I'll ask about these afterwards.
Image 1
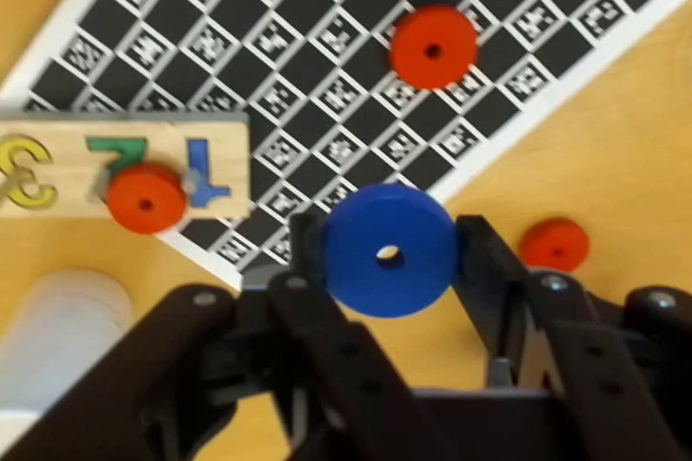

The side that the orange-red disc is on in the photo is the left.
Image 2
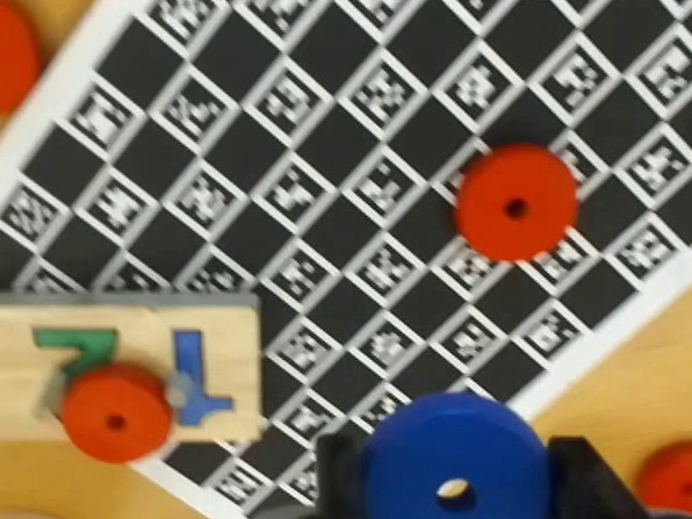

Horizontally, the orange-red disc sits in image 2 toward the left.
